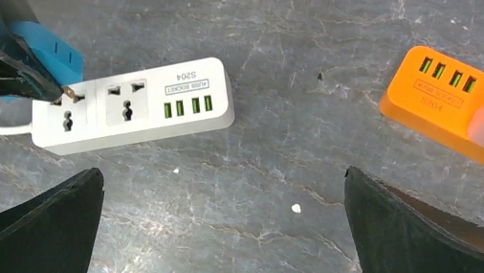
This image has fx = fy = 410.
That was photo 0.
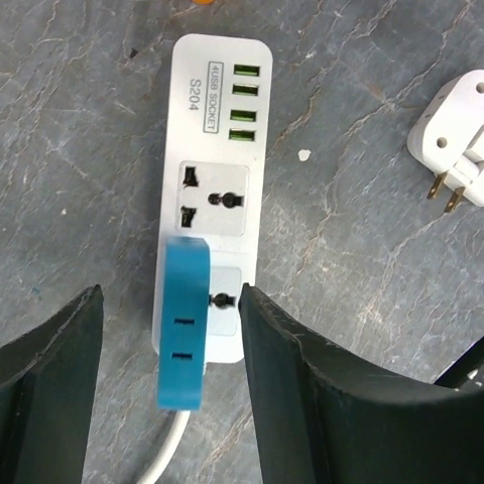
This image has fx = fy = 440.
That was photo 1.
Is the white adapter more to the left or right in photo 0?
Left.
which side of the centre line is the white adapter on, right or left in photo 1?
Right.
